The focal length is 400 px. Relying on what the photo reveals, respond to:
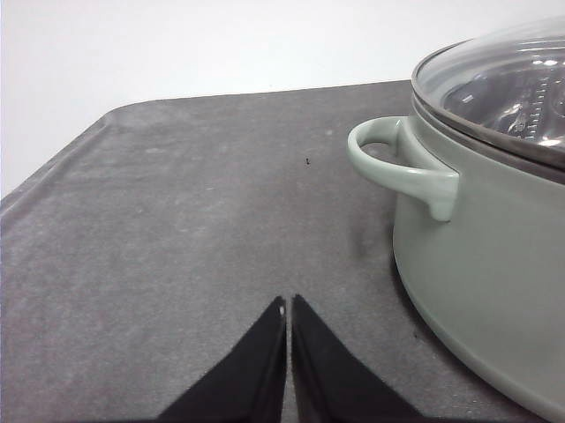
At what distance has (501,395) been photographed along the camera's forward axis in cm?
21.6

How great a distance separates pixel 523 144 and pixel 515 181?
0.047ft

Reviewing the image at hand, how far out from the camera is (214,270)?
0.329m

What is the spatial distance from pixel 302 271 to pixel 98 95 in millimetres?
609

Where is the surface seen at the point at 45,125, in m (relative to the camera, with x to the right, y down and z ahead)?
(-0.468, -0.161, 0.760)

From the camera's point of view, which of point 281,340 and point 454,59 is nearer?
point 281,340

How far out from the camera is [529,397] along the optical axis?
0.605 ft

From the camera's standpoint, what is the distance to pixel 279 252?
33.9 cm

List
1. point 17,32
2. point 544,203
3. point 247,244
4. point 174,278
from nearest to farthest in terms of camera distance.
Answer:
1. point 544,203
2. point 174,278
3. point 247,244
4. point 17,32

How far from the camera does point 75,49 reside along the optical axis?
0.696m

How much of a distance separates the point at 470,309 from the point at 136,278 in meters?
0.253

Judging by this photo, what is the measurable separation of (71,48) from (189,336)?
25.16 inches

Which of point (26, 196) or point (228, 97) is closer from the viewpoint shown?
point (26, 196)

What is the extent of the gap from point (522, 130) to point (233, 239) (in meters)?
0.251

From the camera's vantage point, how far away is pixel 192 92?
726mm

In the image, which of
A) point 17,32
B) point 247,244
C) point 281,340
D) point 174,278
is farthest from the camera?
point 17,32

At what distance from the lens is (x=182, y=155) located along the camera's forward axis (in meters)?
0.533

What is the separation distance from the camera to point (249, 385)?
0.079 metres

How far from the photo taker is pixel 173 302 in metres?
0.303

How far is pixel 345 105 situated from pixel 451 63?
0.393m

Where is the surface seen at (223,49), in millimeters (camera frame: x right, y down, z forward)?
(-120, -277, 692)

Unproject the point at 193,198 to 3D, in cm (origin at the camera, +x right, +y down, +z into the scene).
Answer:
(-10.8, -1.3, 43.1)

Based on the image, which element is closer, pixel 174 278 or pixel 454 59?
pixel 454 59
